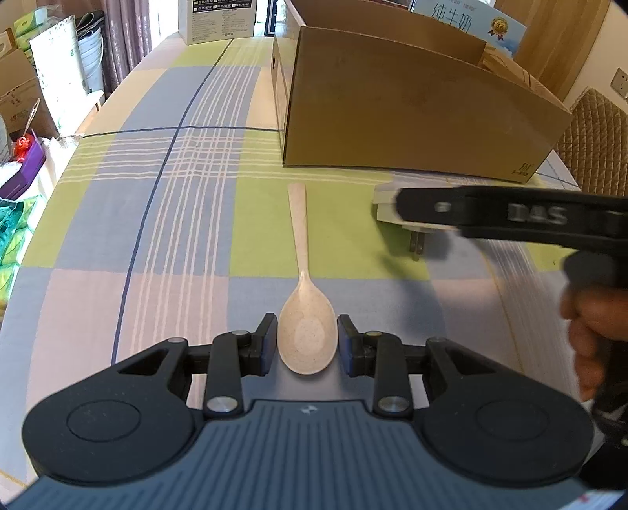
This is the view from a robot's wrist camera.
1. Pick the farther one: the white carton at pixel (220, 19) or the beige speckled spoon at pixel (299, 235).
white carton
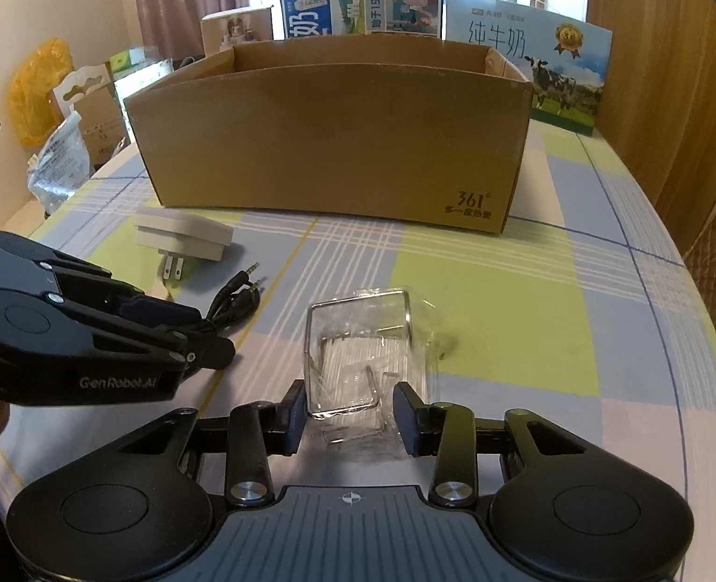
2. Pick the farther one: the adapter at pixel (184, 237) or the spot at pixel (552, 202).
spot at pixel (552, 202)
